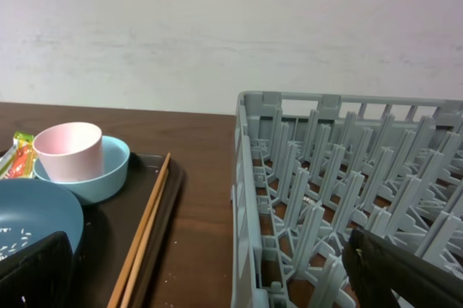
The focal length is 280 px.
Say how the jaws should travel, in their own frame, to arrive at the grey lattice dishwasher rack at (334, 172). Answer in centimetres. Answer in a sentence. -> Move the gripper 15.4 centimetres right, 8.7 centimetres down and 21.8 centimetres forward.
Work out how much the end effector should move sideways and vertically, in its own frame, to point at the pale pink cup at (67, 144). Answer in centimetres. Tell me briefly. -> Move 17.2 centimetres left and 6.4 centimetres down.
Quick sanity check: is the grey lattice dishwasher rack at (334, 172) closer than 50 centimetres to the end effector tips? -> Yes
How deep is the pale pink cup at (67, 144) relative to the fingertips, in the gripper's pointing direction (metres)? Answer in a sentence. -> In the pointing direction, the distance still to close between the jaws and the pale pink cup at (67, 144) is 0.247 metres.
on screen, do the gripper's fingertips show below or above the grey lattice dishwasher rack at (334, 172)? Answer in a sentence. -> In the picture, the gripper's fingertips are below the grey lattice dishwasher rack at (334, 172).
